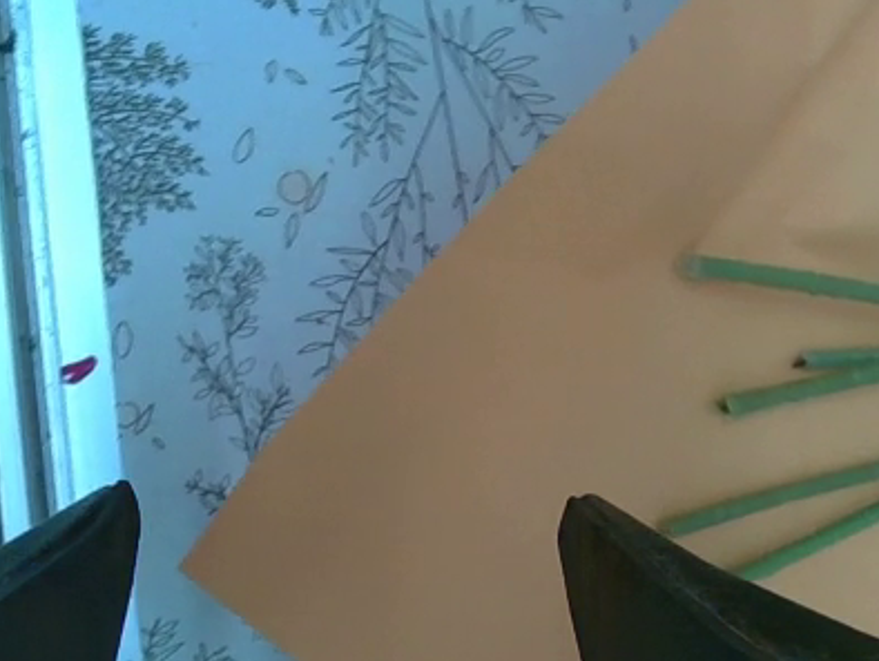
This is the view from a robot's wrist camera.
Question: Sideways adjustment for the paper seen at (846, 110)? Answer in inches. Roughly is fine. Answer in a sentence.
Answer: Centering the tool tip on the paper seen at (846, 110) calls for a sideways translation of 5 in right.

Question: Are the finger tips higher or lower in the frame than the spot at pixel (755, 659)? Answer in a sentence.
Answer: The finger tips are higher in the frame.

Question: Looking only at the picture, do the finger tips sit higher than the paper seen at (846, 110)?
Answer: No.

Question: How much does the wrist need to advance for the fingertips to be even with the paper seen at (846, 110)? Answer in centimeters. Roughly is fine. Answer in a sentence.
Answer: Along the gripper's pointing direction, the paper seen at (846, 110) lies ahead of the fingertips by 13 cm.

